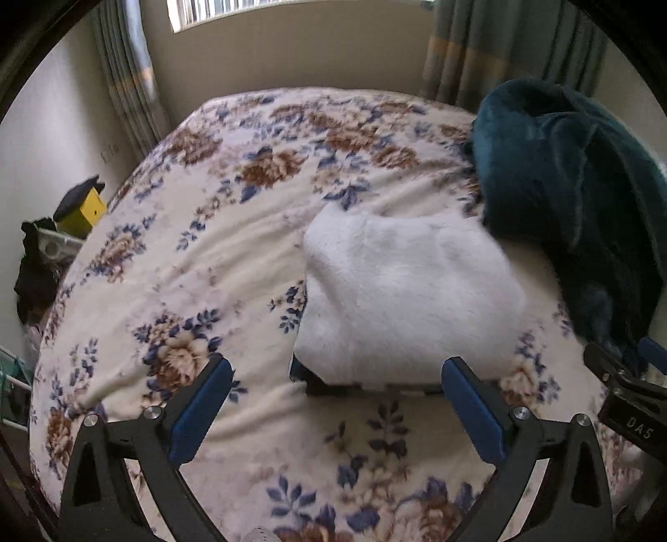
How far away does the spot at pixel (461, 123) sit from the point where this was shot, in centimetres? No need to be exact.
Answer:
71 centimetres
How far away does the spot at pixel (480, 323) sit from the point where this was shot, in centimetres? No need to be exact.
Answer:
23 centimetres
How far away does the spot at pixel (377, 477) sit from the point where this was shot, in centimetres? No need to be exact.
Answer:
25 centimetres
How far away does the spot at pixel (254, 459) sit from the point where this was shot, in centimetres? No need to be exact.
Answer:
26 centimetres
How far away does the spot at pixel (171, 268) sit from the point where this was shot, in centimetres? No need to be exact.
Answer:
40 centimetres
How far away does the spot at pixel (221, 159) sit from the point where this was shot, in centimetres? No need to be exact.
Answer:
58 centimetres
